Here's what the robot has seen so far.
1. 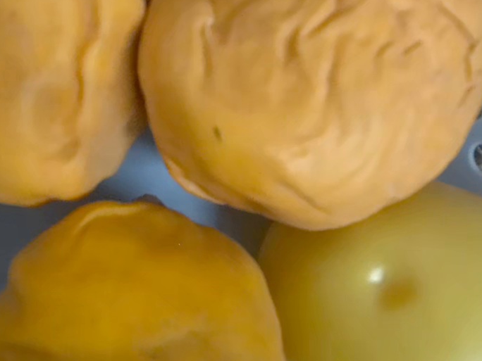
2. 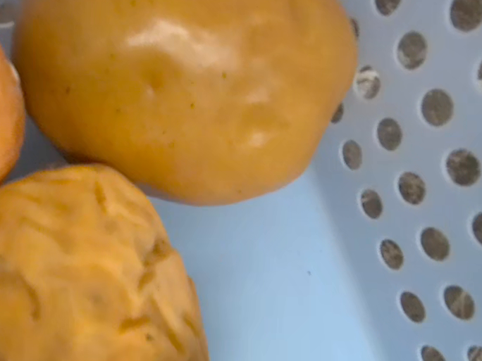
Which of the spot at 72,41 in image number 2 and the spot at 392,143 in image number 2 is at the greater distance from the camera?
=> The farther one is the spot at 392,143 in image number 2.
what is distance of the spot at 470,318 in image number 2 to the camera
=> 127 mm from the camera.
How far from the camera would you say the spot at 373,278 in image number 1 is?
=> Roughly 104 mm.
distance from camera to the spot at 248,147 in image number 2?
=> Its depth is about 110 mm.
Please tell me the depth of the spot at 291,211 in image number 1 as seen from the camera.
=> 88 mm from the camera.
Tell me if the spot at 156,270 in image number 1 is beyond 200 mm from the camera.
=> no
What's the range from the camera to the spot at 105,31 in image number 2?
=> I'd estimate 94 mm.
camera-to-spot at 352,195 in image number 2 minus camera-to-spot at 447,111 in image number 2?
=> About 28 mm.
